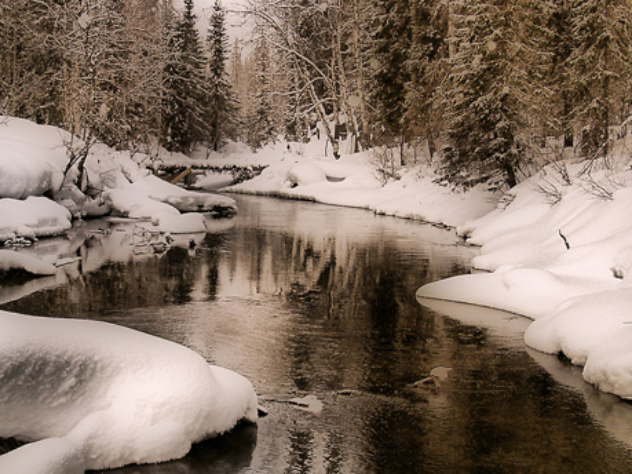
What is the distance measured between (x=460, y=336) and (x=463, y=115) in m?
14.0

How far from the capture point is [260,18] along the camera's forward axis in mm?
41096

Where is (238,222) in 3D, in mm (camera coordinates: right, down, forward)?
(-2778, -510, 28452)

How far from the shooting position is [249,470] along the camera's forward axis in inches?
284

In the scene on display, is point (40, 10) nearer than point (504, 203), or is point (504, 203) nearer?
point (504, 203)

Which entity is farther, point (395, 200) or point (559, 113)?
point (395, 200)

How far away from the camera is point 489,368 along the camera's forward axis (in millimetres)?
10540

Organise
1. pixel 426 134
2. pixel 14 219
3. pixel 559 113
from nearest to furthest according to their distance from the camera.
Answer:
1. pixel 14 219
2. pixel 559 113
3. pixel 426 134

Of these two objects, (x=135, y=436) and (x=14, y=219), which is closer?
(x=135, y=436)

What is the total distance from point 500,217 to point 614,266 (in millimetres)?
9573

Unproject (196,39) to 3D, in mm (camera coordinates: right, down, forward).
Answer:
(-8953, -14711, 59624)

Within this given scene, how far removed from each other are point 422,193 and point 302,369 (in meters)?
22.2

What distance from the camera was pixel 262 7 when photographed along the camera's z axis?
39.5 m

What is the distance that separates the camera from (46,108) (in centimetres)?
3935

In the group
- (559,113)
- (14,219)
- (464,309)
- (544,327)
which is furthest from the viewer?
(559,113)

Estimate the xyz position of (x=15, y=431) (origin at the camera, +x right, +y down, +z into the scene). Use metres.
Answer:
(-2.55, 1.66, 6.60)

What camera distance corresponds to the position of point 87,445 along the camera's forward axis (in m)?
7.03

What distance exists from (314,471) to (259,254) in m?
13.6

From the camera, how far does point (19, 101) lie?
37992 mm

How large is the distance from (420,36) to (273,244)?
1373cm

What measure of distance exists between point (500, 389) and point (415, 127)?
24160mm

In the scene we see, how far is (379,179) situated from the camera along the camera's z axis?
3683 cm

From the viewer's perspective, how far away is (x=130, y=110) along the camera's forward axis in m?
37.7
